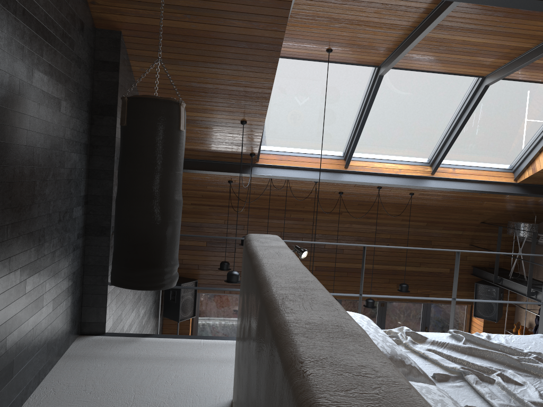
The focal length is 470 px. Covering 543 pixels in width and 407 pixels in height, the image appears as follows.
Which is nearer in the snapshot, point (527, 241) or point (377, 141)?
point (377, 141)

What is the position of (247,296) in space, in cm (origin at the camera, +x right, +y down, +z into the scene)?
(-11, 44, 221)

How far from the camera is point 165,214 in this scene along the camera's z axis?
307cm

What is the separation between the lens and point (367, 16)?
4.31 meters

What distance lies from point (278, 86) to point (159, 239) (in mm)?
3365

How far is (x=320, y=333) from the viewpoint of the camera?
1.12m

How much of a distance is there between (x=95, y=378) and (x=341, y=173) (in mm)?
4487

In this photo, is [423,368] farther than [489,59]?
No

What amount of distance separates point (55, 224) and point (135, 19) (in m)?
1.80

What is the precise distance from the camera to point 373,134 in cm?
656

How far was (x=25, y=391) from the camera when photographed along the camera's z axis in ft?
9.39

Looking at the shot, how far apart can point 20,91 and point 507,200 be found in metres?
7.45

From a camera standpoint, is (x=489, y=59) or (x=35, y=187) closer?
(x=35, y=187)

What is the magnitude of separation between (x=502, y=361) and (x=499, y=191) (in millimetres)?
5186

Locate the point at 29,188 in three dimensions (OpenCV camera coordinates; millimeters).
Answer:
(-1402, -79, 2723)

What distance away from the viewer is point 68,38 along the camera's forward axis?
3.26 m

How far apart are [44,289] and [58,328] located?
19.9 inches

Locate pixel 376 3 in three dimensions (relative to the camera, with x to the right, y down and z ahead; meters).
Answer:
(0.91, -1.72, 4.07)

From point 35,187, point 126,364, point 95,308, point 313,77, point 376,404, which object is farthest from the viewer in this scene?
point 313,77

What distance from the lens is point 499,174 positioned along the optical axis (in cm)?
707

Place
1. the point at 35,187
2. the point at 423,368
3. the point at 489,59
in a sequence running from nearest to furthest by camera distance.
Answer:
the point at 423,368 < the point at 35,187 < the point at 489,59

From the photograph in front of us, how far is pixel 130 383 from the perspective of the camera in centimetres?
322

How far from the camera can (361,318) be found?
2430 mm
